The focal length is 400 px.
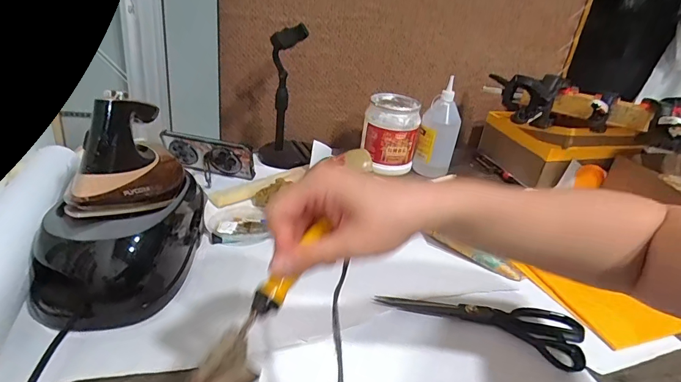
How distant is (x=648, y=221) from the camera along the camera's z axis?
323 mm

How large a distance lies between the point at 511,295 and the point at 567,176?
39.9 cm

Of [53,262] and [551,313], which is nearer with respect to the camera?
[53,262]

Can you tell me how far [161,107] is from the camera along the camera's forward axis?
78.0cm

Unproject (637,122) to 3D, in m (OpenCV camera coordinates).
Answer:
(0.511, -0.117, 0.687)

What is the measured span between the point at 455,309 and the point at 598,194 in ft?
0.71

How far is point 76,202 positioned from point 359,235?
30.4 centimetres

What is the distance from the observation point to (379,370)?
404 millimetres

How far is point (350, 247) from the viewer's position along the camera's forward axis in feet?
0.87

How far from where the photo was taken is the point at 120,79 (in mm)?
765

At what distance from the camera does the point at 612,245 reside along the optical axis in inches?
12.64

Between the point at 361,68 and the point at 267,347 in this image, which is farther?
the point at 361,68

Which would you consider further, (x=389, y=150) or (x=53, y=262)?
(x=389, y=150)

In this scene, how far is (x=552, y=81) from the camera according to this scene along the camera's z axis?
66.4cm

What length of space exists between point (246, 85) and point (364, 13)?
29.3 centimetres

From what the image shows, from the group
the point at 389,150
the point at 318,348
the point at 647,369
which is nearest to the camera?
the point at 318,348

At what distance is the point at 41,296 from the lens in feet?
1.47

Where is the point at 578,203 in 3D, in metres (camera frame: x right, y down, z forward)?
(0.191, 0.010, 0.321)

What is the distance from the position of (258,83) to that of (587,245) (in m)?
0.72

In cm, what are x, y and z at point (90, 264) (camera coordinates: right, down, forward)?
(-27.6, 8.1, 44.1)

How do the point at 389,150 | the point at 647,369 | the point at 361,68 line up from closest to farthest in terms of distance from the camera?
1. the point at 647,369
2. the point at 389,150
3. the point at 361,68

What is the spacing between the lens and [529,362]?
43.1 cm

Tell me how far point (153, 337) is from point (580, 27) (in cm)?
96.4
